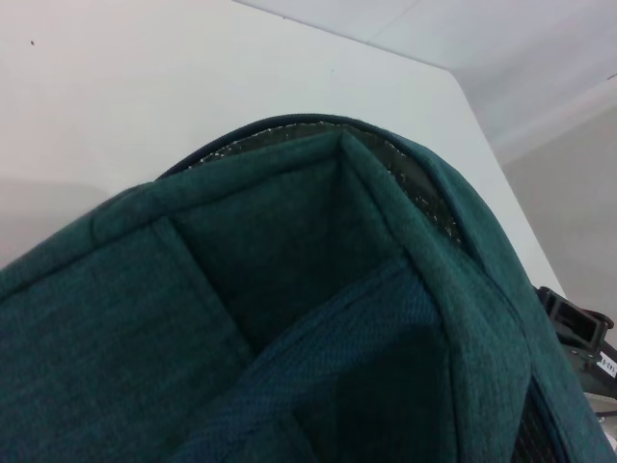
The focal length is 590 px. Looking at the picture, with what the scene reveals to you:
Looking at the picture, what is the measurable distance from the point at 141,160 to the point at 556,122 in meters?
1.044

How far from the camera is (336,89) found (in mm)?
533

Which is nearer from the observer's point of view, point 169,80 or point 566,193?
point 169,80

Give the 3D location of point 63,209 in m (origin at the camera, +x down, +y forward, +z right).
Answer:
(-0.011, 0.273, -0.110)

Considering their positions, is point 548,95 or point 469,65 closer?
point 469,65

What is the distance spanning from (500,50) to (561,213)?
64.0cm

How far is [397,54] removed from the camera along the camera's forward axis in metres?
0.668

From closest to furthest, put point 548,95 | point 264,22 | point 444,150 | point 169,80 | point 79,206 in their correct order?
1. point 79,206
2. point 169,80
3. point 264,22
4. point 444,150
5. point 548,95

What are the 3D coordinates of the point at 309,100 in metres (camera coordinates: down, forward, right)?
(-0.110, 0.488, 0.007)

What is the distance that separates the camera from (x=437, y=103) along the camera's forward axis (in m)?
0.716

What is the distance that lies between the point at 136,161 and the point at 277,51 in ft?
0.681

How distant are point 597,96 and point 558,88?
0.562ft

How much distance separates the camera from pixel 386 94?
0.611m

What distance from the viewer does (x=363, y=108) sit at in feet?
1.829

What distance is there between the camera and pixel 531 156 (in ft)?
4.282

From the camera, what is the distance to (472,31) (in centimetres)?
66.6

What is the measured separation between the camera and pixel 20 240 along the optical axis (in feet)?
0.827

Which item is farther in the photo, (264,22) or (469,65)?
(469,65)

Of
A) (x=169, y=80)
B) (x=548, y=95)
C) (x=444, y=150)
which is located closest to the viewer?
(x=169, y=80)

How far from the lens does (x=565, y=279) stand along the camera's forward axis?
127.3 cm

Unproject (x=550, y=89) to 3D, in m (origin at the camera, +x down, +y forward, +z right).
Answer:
(-0.235, 0.963, 0.404)

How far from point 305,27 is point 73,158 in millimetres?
309

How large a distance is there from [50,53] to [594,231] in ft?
3.913
